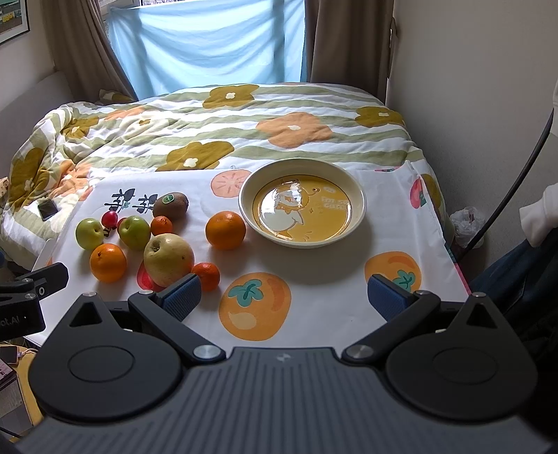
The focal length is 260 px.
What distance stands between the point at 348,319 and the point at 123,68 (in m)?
1.95

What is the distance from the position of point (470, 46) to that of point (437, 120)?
15.43 inches

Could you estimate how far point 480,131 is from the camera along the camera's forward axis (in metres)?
0.68

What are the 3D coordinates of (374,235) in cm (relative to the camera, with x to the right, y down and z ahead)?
(14.4, 3.1, 38.7)

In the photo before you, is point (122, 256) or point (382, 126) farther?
point (382, 126)

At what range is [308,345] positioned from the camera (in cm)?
27.7

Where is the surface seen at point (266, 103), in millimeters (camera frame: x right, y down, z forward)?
(-72, -517, 1123)

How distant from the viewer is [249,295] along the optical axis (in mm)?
323

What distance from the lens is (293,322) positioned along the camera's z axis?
29.7cm

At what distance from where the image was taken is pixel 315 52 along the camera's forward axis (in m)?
1.29

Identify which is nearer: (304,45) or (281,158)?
(281,158)

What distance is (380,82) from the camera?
133.7 cm

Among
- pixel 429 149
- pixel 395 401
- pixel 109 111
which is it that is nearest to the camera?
pixel 395 401

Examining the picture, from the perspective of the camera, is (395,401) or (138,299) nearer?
(395,401)

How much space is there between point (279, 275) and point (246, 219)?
0.09 meters

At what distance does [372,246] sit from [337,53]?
1353 mm

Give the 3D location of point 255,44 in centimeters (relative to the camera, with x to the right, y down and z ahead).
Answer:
(-16.5, -107.2, 136.7)

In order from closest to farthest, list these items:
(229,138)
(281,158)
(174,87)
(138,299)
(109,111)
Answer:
1. (138,299)
2. (281,158)
3. (229,138)
4. (109,111)
5. (174,87)

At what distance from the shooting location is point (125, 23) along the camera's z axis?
1107 millimetres

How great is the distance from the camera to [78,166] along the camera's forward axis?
885mm

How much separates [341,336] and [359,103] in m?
1.15

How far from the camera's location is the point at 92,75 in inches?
49.37

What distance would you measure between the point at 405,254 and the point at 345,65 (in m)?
1.38
